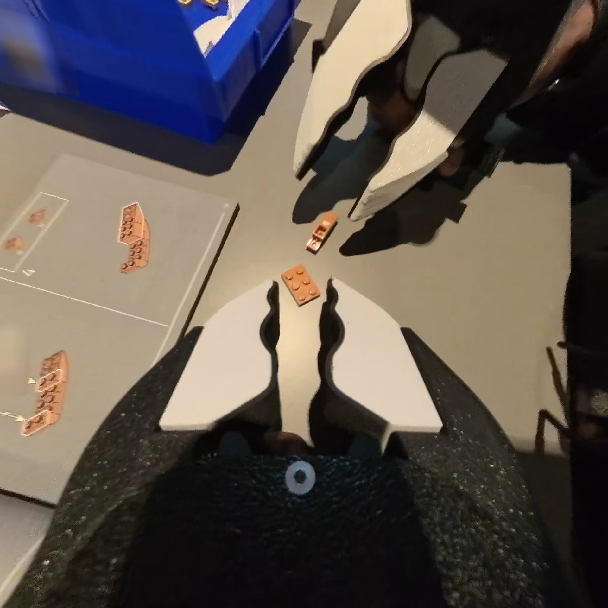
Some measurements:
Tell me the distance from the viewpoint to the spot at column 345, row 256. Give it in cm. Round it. 18 centimeters
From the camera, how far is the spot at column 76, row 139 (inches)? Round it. 7 inches
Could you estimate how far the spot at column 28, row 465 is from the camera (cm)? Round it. 12 centimeters
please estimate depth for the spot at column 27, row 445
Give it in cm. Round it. 12 centimeters
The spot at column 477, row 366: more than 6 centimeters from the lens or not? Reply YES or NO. YES
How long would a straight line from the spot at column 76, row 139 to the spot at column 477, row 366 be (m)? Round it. 0.32 meters
